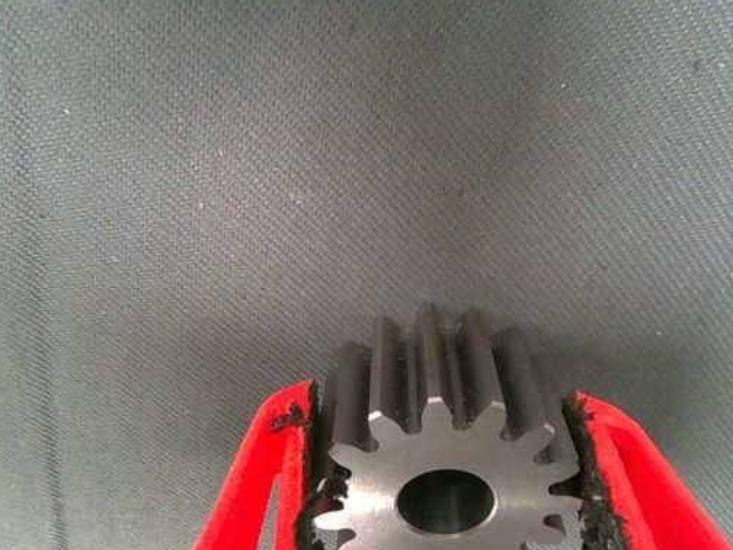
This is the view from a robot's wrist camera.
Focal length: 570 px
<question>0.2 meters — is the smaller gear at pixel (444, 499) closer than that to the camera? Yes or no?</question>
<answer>Yes.</answer>
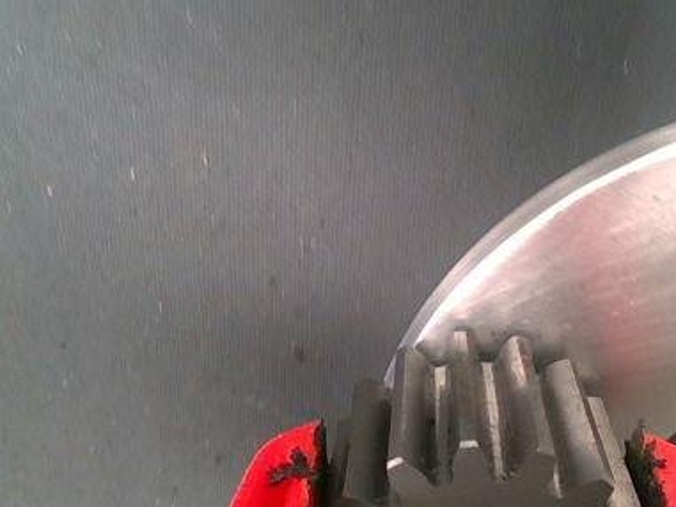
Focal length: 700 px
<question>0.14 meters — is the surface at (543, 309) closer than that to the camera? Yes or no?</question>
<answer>Yes.</answer>
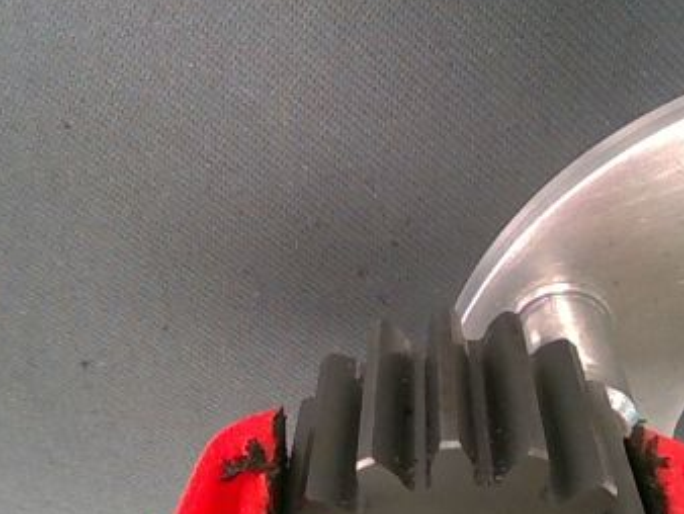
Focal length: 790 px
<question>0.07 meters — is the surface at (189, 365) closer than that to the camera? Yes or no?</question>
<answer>No.</answer>
